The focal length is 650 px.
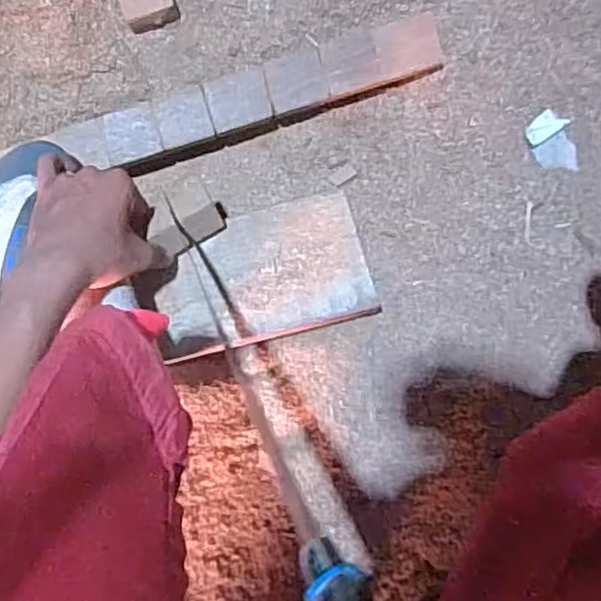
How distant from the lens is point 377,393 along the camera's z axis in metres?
0.657

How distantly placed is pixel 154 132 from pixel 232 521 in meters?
0.377

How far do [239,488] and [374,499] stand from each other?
126 millimetres

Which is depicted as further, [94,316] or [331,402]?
[331,402]

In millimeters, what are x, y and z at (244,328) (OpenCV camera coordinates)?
(-51, 24, 591)

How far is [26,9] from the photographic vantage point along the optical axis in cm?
60.6

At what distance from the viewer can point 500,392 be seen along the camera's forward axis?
65.8 cm

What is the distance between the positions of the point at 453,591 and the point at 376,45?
1.663ft

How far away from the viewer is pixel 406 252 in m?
0.648

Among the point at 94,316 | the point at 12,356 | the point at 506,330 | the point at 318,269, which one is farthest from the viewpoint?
the point at 506,330

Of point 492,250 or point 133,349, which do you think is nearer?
point 133,349

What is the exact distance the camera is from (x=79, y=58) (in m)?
0.622

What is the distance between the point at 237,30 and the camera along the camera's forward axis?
62.4cm

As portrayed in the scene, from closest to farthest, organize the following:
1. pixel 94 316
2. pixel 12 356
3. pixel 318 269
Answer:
pixel 94 316, pixel 12 356, pixel 318 269

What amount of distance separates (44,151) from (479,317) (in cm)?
42.8

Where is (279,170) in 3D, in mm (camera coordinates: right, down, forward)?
(-21, -130, 642)

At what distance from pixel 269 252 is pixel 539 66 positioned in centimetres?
31.9

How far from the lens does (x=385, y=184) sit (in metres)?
0.643

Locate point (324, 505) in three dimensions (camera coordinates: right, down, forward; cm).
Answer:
(1.9, 18.8, 65.8)

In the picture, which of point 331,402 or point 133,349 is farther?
point 331,402

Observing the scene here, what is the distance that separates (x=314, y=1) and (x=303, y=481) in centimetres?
46.5

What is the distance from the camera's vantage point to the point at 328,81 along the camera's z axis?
0.605m

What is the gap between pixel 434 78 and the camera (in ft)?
2.085
